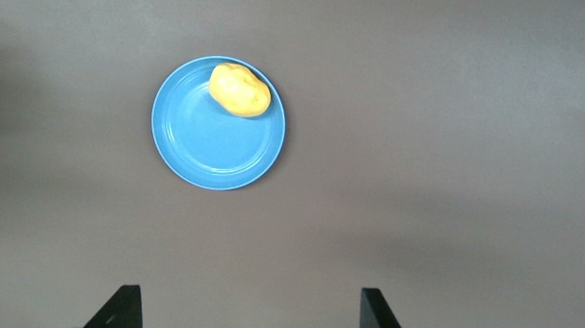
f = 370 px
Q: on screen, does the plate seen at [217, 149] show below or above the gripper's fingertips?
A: above
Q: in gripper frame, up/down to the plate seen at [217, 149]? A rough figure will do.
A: up: 0.03 m
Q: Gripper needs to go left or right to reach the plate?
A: left
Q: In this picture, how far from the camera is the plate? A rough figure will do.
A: roughly 0.57 m
